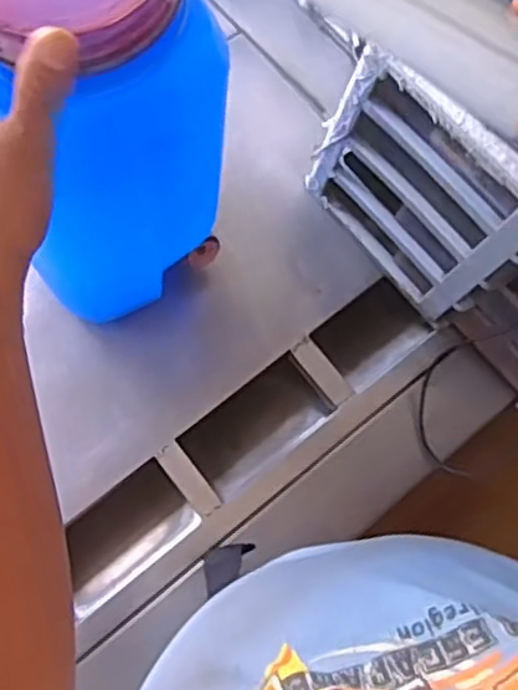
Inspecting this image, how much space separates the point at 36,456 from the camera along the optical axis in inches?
13.92

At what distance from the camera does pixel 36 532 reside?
1.107 ft

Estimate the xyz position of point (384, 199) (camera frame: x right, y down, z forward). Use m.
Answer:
(0.120, -0.142, 0.744)

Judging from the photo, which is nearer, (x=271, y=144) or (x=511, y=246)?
(x=511, y=246)

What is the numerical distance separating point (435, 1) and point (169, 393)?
49.8 centimetres

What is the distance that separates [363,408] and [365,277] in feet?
0.471

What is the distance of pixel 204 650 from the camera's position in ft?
1.285

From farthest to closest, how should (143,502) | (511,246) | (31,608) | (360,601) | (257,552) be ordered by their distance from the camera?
1. (143,502)
2. (257,552)
3. (511,246)
4. (360,601)
5. (31,608)

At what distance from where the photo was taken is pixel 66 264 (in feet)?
2.136

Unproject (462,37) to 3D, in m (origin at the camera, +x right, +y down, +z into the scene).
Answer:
(0.091, -0.138, 0.343)

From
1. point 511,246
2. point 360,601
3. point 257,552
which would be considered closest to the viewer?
point 360,601

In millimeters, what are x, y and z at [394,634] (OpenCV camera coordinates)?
(58, 125, 346)

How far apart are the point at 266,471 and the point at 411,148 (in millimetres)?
343

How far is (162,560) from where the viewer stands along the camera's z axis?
2.410 feet

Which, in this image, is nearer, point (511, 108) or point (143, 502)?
point (511, 108)

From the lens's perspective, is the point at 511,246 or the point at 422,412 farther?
the point at 422,412

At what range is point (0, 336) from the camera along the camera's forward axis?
33.2cm

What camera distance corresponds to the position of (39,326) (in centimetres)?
76.1

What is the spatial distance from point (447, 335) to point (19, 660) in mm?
591

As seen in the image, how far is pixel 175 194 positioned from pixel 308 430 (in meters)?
0.322

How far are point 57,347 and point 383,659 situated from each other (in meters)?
0.512

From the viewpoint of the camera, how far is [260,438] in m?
0.825

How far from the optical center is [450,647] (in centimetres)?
32.9
